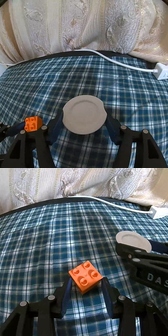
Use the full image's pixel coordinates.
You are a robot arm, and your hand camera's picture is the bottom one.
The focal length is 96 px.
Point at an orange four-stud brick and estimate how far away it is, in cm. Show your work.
Pixel: (85, 277)
Endpoints: (79, 265), (93, 287)
Span in pixels = sqrt((93 - 79)**2 + (287 - 265)**2) = 26 px
Real span ~ 3.2 cm
Depth = focal length * real span / span in pixels = 96 * 3.2 / 26 = 11.8 cm
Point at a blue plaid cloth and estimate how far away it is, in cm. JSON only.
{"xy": [23, 250], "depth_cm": 15.8}
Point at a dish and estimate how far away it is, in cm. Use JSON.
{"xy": [132, 240], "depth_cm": 15.0}
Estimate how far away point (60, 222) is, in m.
0.207
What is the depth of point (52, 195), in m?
0.268
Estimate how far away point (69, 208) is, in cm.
25.2
